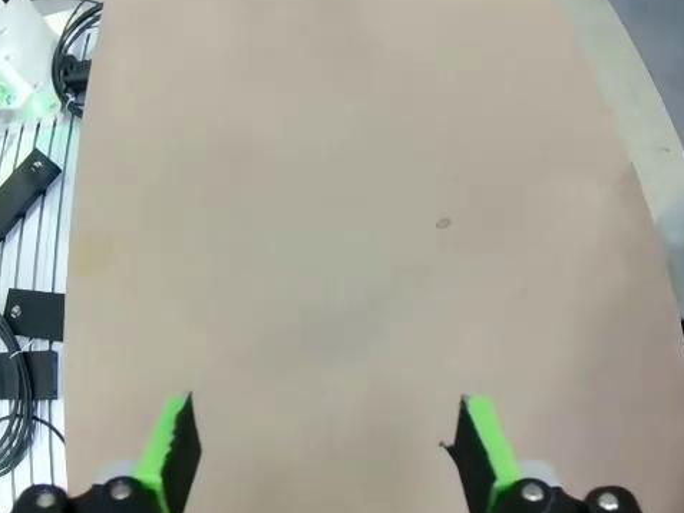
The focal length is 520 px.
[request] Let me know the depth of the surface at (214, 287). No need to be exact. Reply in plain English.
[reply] The camera sees the surface at (214, 287) at a depth of 43cm.
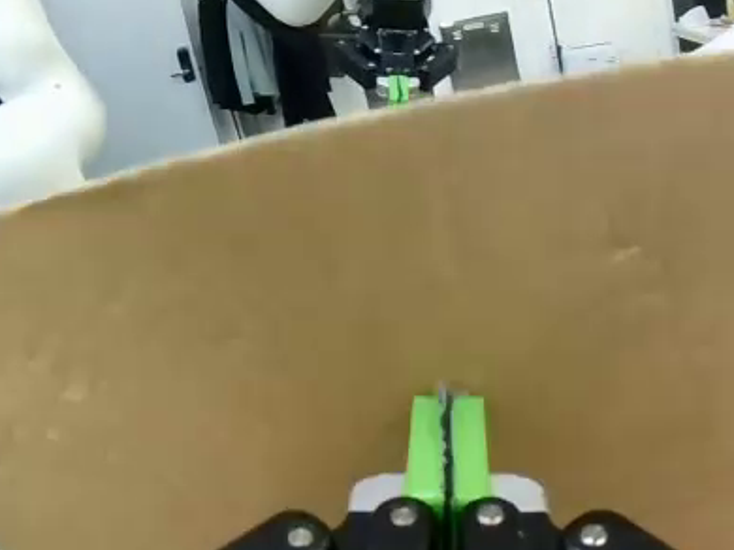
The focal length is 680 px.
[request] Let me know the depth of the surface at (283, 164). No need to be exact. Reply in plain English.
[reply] The camera sees the surface at (283, 164) at a depth of 12cm.
